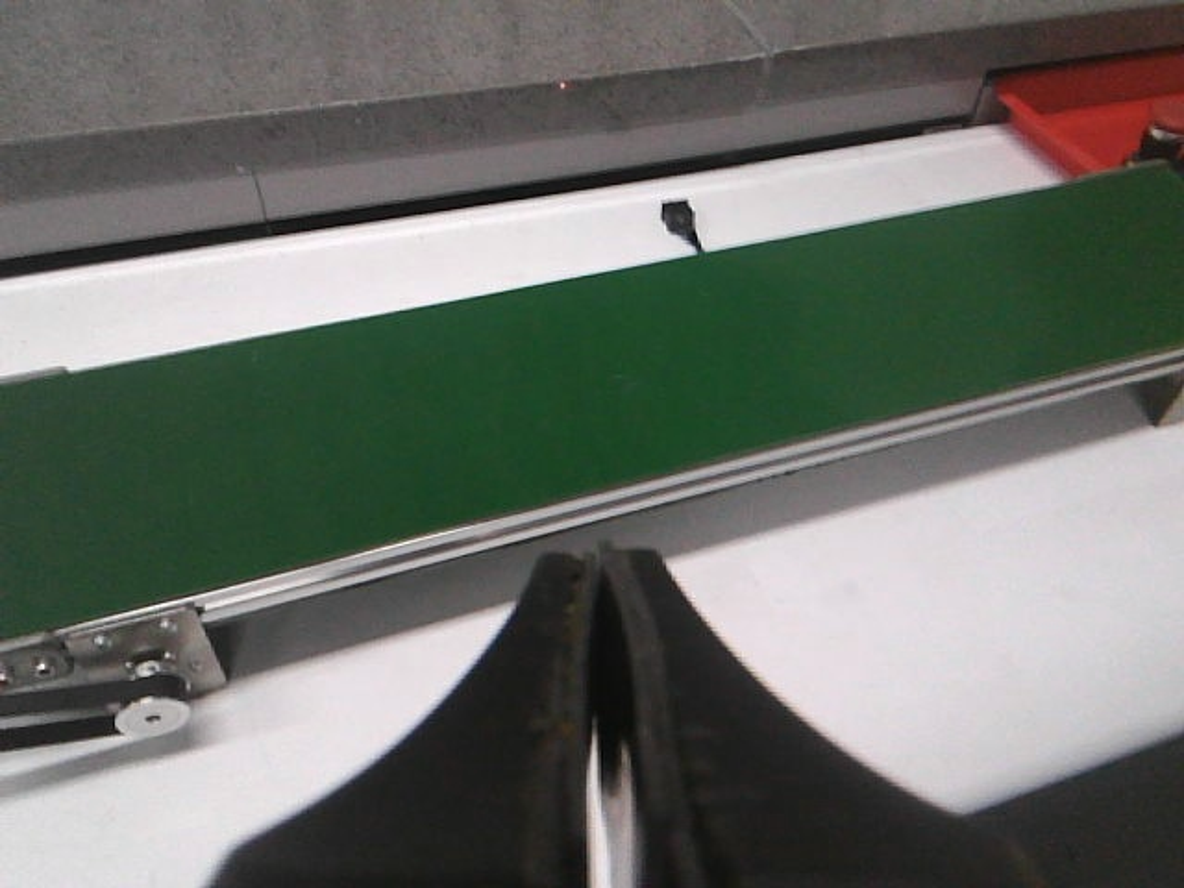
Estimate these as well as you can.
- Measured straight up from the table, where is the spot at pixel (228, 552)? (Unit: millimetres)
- 69 mm
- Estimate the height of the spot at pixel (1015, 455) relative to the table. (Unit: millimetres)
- 0 mm
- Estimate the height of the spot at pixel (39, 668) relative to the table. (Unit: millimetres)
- 61 mm
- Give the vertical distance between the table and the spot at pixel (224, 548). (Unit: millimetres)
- 69 mm
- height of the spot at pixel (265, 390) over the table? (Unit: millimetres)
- 69 mm
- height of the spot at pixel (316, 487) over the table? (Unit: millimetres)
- 69 mm
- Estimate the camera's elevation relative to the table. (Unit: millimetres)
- 398 mm
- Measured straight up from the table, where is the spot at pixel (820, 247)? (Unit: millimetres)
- 71 mm
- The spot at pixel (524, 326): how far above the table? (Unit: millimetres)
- 70 mm
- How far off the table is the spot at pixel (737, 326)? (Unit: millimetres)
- 70 mm
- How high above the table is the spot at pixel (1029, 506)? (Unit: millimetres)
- 0 mm
